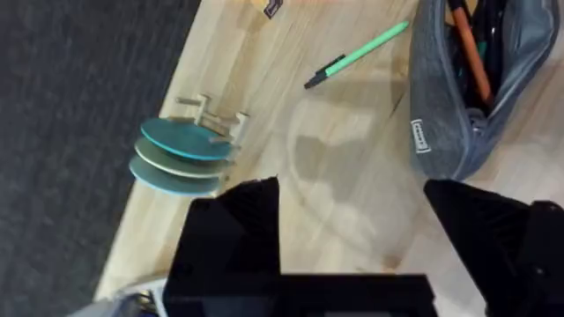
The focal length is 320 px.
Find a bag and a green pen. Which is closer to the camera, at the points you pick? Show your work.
Bag: at (438, 114), depth: about 32.7 cm
Green pen: at (356, 55), depth: about 40.5 cm
Compare the depths: 32.7 < 40.5
Closer to the camera: bag
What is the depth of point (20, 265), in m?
1.893
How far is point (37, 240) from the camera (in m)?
1.839
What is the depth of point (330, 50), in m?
0.421
